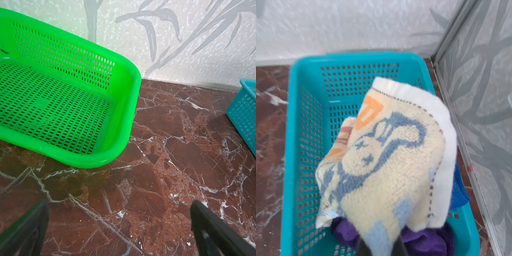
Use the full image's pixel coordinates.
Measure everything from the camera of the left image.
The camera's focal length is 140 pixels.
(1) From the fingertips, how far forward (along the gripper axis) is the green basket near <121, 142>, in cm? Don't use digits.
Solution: eleven centimetres
